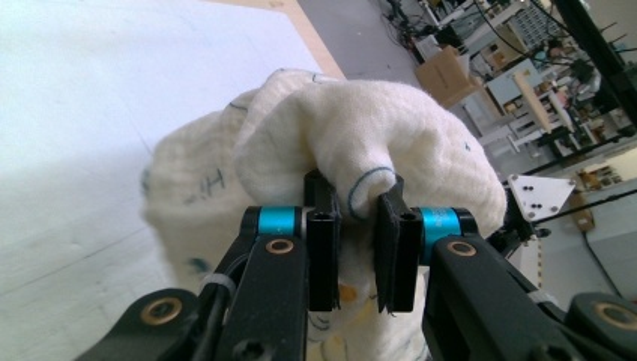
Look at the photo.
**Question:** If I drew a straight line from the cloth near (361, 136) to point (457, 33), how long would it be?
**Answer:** 3.779m.

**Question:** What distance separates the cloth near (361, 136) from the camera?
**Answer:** 0.092m.

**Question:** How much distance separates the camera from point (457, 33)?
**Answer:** 3.282m.

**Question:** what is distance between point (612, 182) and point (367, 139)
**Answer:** 5.380m.

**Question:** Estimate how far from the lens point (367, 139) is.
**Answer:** 0.092m.

